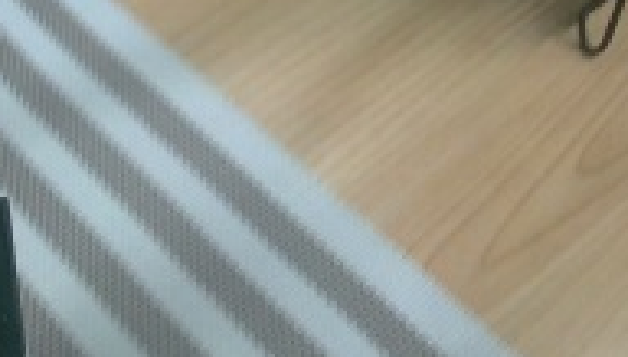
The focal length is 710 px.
Q1. Find the real distance, not the image one, between the point at 420,47 and the point at 93,309. Use cm.
A1. 14.0cm.

Q2. What's the as-the-crow-flies distance from the point at 93,302 to the point at 322,355 (cm)?
A2. 6.2cm.

Q3. Does the gap between the lens and the point at 322,355 exceed 40cm?
A3. No.

